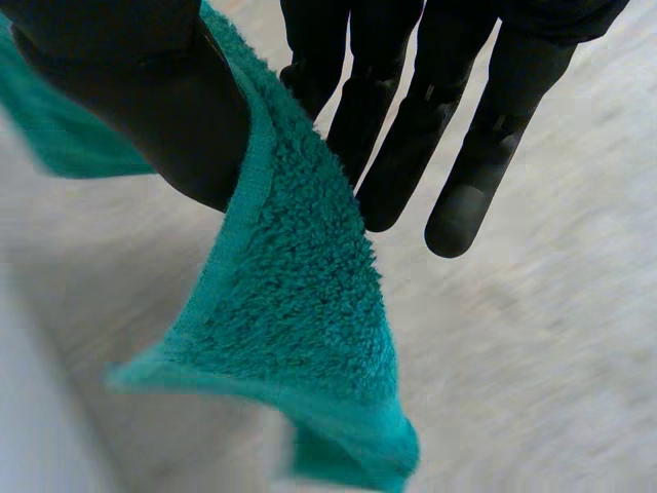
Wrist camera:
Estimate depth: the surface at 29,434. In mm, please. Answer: That's 513 mm.
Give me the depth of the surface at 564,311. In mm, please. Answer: Around 534 mm.
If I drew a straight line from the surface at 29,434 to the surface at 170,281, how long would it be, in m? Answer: 0.255 m
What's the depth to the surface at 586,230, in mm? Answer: It's roughly 556 mm from the lens.
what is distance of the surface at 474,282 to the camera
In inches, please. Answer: 21.8 in, roughly.
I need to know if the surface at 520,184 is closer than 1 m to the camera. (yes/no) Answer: yes
